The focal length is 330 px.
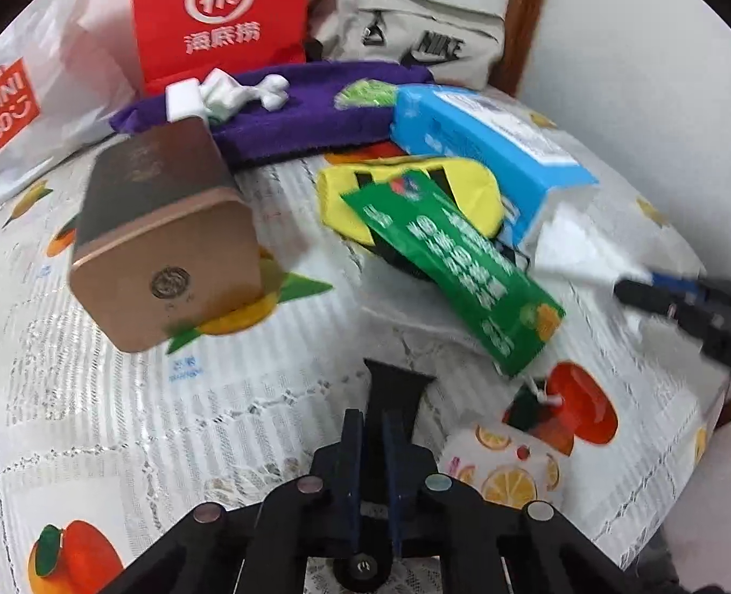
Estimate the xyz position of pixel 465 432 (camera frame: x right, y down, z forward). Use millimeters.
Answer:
(43, 56, 126)

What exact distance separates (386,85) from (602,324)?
0.301 meters

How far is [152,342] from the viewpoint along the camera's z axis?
13.4 cm

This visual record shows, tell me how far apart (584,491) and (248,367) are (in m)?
0.167

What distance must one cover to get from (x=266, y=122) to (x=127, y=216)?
144 mm

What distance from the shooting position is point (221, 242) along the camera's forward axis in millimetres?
123

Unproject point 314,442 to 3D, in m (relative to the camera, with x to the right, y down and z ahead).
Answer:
(-0.020, 0.056, 0.118)

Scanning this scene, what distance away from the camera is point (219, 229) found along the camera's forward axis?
0.119m

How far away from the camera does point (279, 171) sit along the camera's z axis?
0.767 ft

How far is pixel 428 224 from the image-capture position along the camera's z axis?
16.8 cm

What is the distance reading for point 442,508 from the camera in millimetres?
66

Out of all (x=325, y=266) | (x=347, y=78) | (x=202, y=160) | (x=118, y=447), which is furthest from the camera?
(x=347, y=78)

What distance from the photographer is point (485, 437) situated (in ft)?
0.410

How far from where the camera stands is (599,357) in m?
0.159

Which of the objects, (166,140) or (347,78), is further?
(347,78)

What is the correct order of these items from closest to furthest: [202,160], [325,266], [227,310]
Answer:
[202,160] → [227,310] → [325,266]

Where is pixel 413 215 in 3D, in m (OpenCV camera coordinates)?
(0.025, -0.043, 0.170)

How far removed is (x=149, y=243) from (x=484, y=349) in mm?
150

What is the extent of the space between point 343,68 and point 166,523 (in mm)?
499

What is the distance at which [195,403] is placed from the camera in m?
0.121

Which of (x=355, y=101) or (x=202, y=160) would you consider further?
(x=355, y=101)

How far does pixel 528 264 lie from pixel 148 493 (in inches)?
9.21

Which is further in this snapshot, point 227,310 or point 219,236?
point 227,310
